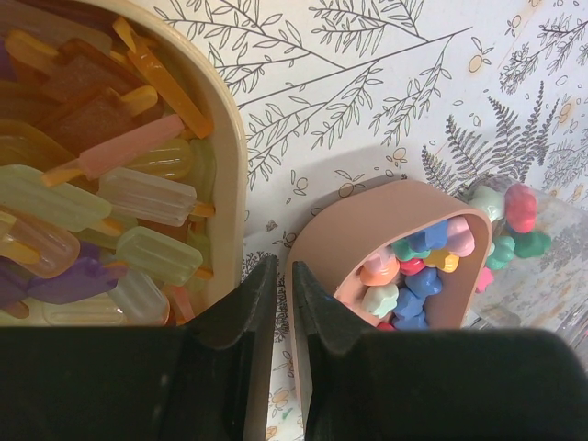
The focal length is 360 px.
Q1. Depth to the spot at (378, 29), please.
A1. 14.1 centimeters

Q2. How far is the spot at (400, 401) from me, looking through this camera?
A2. 3.0 centimeters

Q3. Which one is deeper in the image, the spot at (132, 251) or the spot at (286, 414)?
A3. The spot at (286, 414)

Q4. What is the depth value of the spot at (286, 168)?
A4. 15.5 centimeters

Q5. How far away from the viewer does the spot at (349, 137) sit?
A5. 16.2 centimeters

